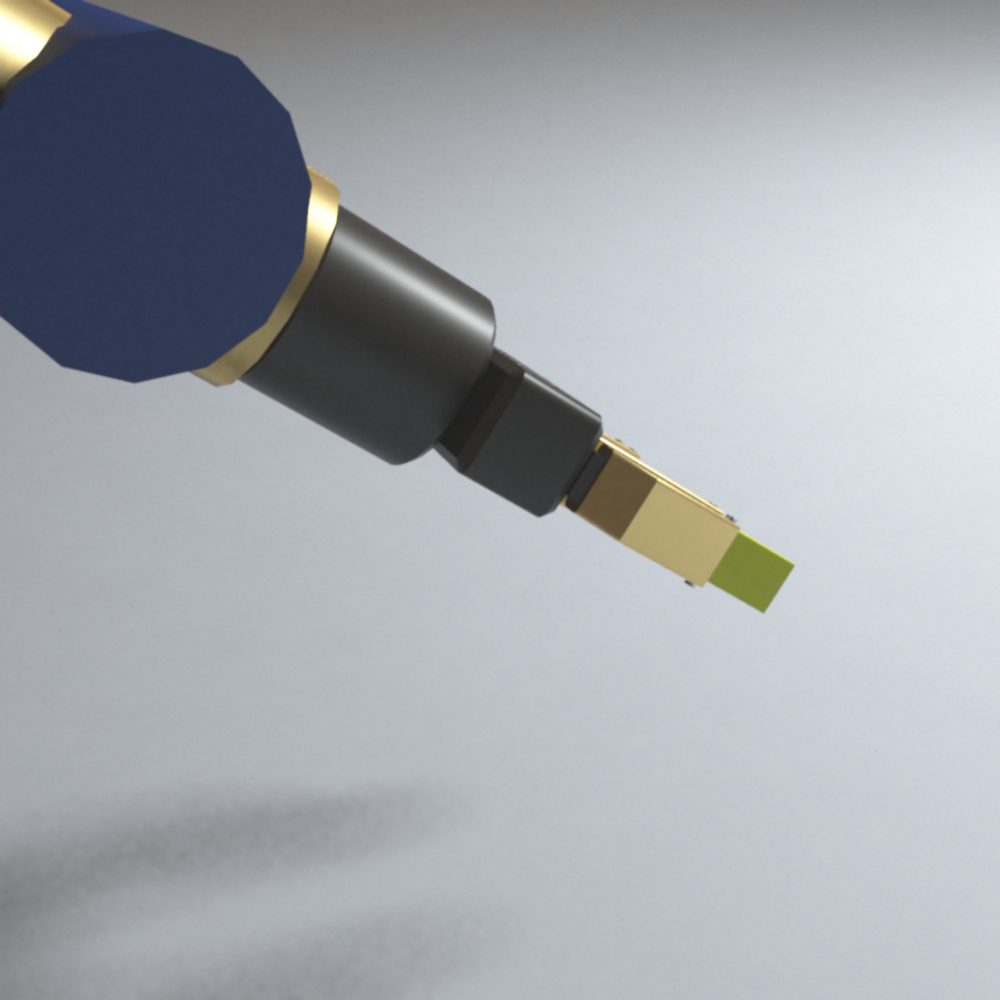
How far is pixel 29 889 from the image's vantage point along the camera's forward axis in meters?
0.624

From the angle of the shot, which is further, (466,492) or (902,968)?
(466,492)

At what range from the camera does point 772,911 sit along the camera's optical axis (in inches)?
23.63

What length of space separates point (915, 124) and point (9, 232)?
1586 millimetres

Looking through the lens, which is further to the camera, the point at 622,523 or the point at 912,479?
the point at 912,479

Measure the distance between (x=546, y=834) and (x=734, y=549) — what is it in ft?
0.504

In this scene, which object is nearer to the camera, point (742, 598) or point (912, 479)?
point (742, 598)

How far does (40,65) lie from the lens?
17.23 inches

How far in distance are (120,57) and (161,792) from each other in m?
0.348

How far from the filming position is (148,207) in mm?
466

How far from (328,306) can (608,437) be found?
16.2 centimetres

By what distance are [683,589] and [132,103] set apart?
462 millimetres

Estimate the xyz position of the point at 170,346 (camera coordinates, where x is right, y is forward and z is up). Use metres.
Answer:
(-0.102, 0.485, 0.047)

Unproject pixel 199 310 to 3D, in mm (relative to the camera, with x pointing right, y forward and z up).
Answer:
(-93, 486, 59)

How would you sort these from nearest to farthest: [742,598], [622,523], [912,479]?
[622,523], [742,598], [912,479]

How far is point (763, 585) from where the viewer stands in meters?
0.589

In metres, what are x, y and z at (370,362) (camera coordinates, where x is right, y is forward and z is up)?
(-0.043, 0.523, 0.046)

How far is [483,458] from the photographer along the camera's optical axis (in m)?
0.526

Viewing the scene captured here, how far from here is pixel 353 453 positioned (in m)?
1.012

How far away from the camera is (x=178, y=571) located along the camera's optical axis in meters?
0.869

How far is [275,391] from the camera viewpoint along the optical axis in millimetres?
533

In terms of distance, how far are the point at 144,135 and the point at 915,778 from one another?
42.3cm

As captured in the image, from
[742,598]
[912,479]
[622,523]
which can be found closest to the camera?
[622,523]
